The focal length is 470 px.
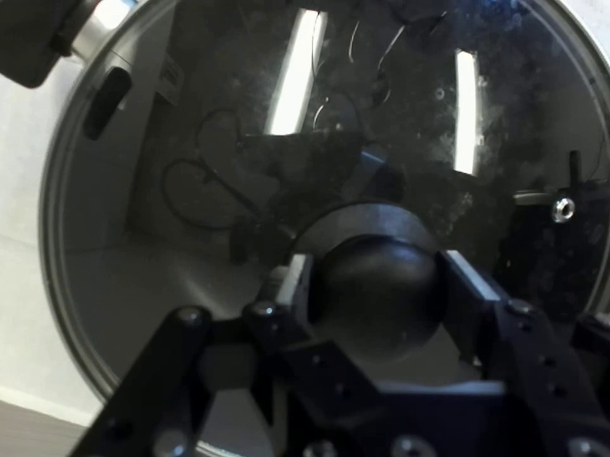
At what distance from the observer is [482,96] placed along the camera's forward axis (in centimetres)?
19.1

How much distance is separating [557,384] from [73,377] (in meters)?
0.329

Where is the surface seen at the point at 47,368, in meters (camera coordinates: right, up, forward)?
(-0.184, -0.100, 0.325)

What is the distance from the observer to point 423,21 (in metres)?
0.183

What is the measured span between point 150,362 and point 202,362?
1.2 cm

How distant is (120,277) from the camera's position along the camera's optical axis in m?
0.193

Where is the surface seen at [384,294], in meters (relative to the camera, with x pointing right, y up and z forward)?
(0.025, -0.021, 0.149)

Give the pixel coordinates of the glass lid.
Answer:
(342, 165)

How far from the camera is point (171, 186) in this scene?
0.190m

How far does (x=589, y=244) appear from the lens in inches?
7.95

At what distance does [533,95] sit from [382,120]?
6.2cm

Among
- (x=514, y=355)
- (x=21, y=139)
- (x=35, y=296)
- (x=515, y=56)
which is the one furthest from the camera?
(x=35, y=296)

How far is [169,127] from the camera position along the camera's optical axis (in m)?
0.185

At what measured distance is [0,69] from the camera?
0.562 feet

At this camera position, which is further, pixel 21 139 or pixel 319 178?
pixel 21 139

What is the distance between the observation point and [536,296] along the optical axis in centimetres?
20.2

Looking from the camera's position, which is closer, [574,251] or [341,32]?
[341,32]

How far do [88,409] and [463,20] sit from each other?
1.136 feet
